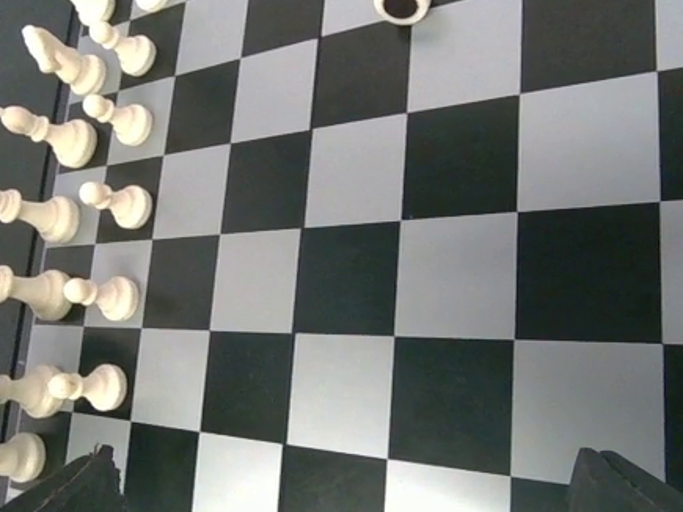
The spot at [525, 36] and the spot at [578, 429]: which is further from the camera? Answer: The spot at [525, 36].
Depth reading at the spot at [572, 79]? Answer: Around 15.3 centimeters.
In the actual world, the spot at [682, 22] is how far from the spot at [478, 424]? Answer: Around 10.5 centimeters.
